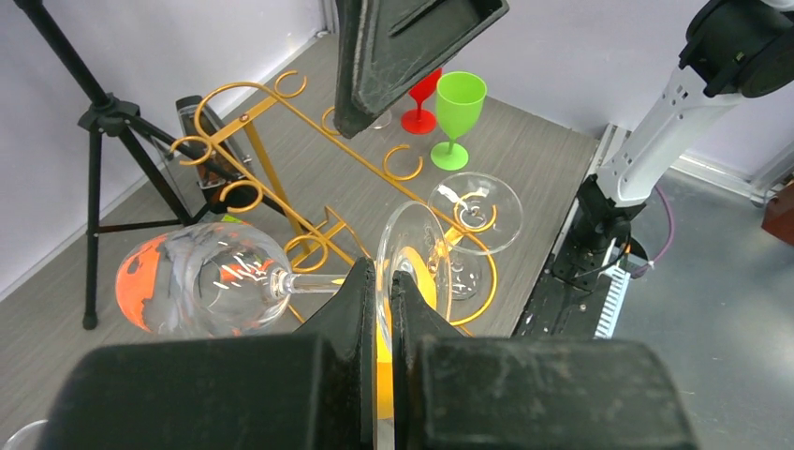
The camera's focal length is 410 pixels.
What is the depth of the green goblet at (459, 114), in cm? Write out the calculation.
True size ≈ 18.4 cm
Opposite edges: (454, 170), (463, 72)
Size in pixels = √((463 − 454)² + (170 − 72)²) = 98 px
Distance = focal length × true size ÷ size in pixels = 410 × 18.4 ÷ 98 = 77.0 cm
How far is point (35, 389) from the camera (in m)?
0.558
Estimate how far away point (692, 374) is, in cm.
58.3
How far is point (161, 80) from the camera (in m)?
0.729
